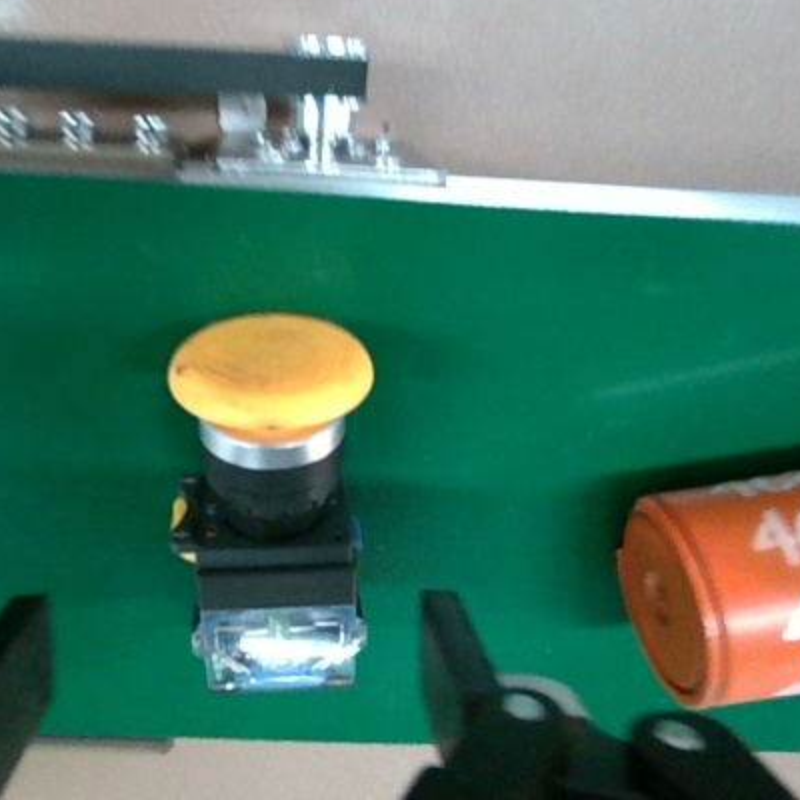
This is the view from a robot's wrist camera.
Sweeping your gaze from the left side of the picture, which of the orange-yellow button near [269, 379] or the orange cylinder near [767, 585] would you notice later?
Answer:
the orange cylinder
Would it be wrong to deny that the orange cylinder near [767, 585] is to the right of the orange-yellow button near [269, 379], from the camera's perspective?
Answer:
yes
